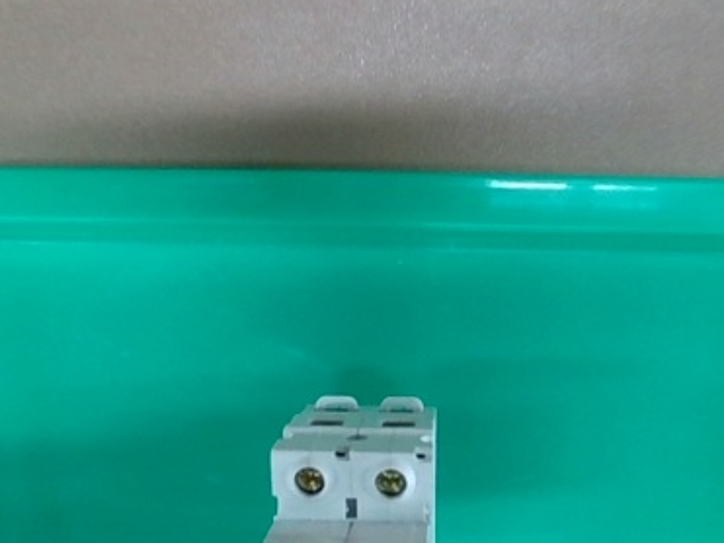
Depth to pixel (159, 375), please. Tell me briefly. 24 cm, roughly.
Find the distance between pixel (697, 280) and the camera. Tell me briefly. Looks like 22 cm.
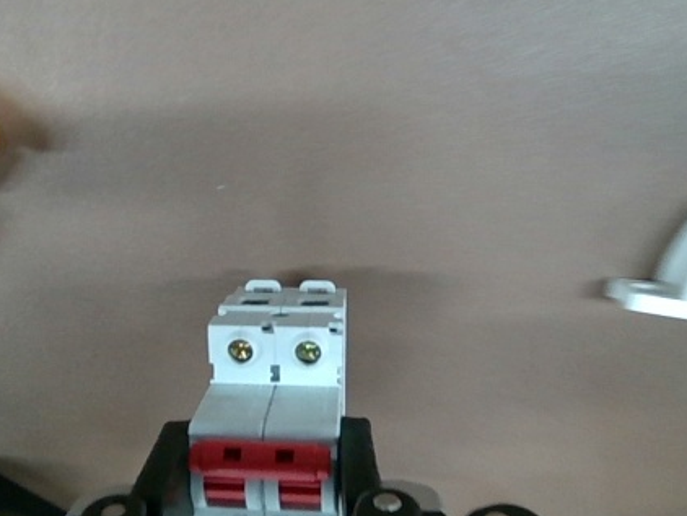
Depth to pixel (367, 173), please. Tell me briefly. 21 cm, roughly.
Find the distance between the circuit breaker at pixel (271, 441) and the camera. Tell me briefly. Looks like 15 cm.
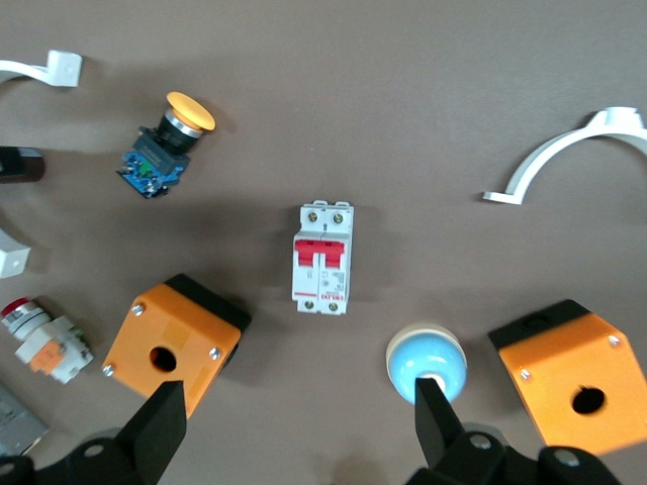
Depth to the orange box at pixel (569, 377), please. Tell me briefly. 25 cm, roughly.
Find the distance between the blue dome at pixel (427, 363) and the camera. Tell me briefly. Looks like 29 cm.
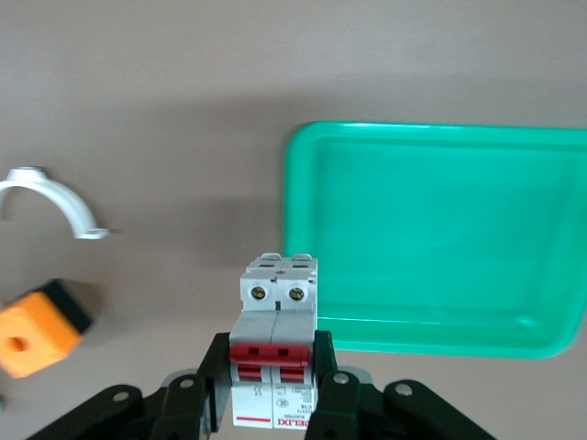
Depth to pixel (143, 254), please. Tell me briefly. 42 cm, roughly.
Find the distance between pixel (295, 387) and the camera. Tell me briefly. Looks like 15 cm.
